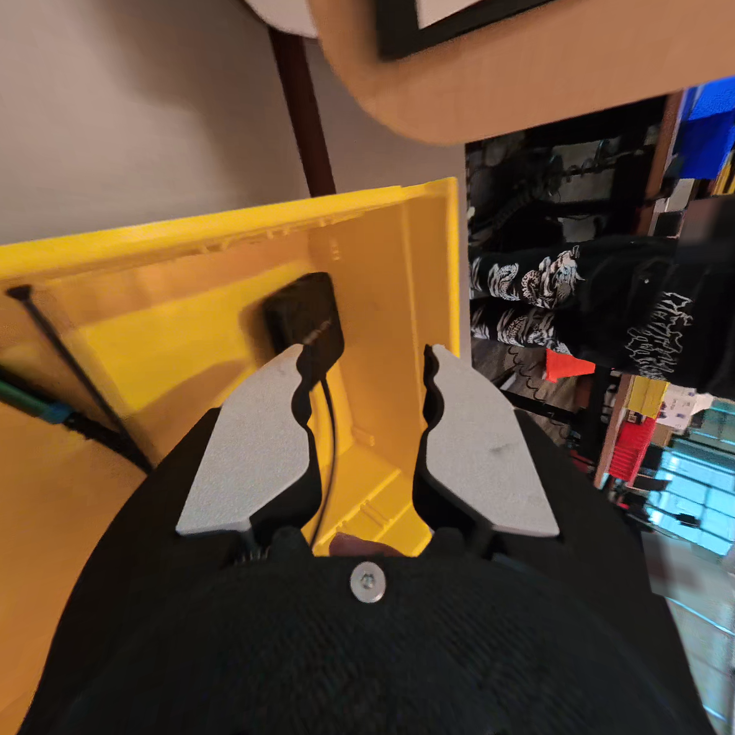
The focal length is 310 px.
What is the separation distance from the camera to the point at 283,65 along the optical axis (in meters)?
0.17

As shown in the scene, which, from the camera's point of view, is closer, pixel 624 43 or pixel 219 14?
pixel 624 43

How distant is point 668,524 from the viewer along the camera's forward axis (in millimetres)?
4931

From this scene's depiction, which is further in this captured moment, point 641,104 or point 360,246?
point 641,104

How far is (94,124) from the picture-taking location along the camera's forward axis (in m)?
0.13

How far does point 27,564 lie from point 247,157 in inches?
9.00

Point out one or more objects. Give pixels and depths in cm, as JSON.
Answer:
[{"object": "yellow bin", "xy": [159, 338], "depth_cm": 16.0}, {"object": "black divider", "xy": [81, 377], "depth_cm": 13.8}, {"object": "small black switch", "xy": [301, 314], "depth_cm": 18.7}, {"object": "thin black lead", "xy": [334, 438], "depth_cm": 24.6}]

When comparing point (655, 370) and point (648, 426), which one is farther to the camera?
point (648, 426)

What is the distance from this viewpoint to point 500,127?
94 millimetres

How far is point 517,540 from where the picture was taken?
60mm

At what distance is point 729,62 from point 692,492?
7.19 m

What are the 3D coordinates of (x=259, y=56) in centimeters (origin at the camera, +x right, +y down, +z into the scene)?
(-5.5, -15.9, 15.7)

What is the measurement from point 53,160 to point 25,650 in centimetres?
23.0

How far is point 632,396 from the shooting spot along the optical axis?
54.39 inches

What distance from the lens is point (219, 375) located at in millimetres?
185

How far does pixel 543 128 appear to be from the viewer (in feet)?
4.43

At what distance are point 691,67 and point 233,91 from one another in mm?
178

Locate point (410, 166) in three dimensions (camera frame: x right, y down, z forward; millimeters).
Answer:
(34, -159, 244)
